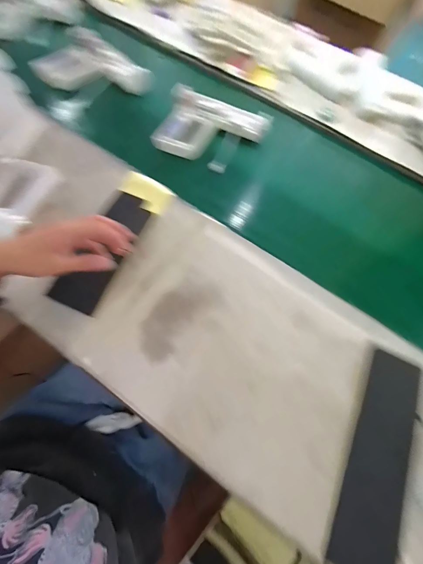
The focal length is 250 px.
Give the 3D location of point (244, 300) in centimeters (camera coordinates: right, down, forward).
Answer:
(5.8, 3.1, 43.8)

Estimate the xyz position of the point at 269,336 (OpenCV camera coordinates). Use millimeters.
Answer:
(100, 95, 435)

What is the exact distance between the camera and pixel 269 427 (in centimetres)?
38.7

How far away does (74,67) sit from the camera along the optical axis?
0.62 m

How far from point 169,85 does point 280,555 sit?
1.38 metres

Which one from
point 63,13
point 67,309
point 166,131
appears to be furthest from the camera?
point 63,13

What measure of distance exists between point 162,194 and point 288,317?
0.34 metres

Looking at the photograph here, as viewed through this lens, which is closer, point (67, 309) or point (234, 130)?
point (67, 309)

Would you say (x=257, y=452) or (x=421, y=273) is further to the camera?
(x=421, y=273)

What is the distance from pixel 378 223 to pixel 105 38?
2.924 feet

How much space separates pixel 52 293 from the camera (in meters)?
0.42

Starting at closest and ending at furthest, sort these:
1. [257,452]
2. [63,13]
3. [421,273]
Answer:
[257,452] < [421,273] < [63,13]

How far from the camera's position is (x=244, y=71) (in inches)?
26.91

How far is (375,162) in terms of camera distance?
0.60 metres

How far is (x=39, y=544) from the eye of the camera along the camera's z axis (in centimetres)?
30.1

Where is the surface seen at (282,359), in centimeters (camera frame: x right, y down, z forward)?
(12.0, 13.0, 42.4)

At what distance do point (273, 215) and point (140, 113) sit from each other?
1.521 feet

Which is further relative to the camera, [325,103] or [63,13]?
[63,13]

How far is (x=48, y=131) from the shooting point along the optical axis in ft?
1.84

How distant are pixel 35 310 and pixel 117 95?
587mm

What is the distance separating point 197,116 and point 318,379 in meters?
0.61

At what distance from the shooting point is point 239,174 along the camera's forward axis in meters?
0.58

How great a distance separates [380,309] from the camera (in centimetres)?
66.0
